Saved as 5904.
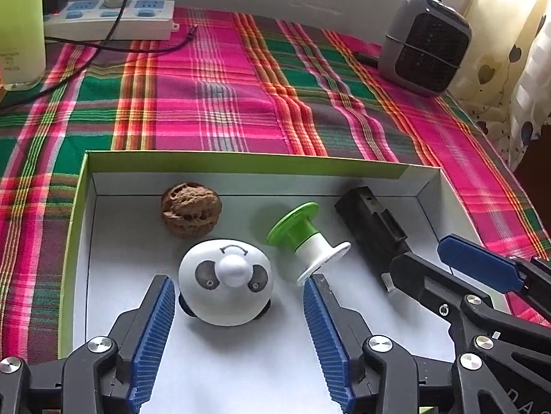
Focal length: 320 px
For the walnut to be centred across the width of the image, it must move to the right.
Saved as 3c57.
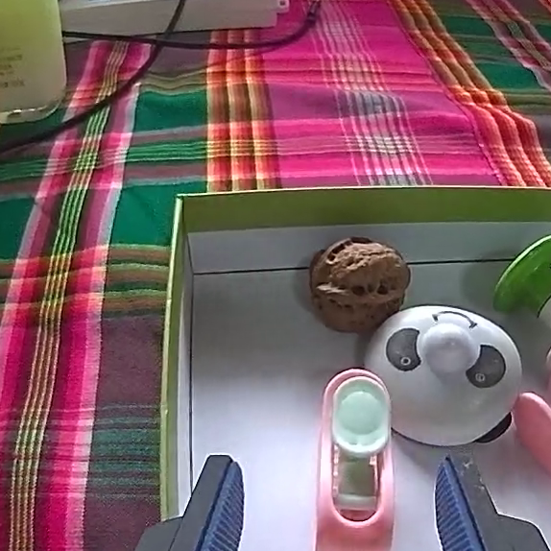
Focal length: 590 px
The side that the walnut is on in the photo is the right.
